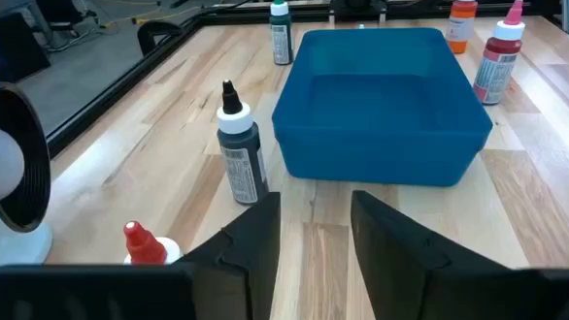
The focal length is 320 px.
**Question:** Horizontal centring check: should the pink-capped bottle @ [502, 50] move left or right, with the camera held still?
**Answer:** left

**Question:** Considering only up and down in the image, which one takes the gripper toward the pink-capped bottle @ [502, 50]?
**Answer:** up

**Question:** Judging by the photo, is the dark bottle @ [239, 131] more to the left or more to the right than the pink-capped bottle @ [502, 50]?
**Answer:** left

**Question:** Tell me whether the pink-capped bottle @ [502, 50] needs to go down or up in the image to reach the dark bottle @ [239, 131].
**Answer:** down

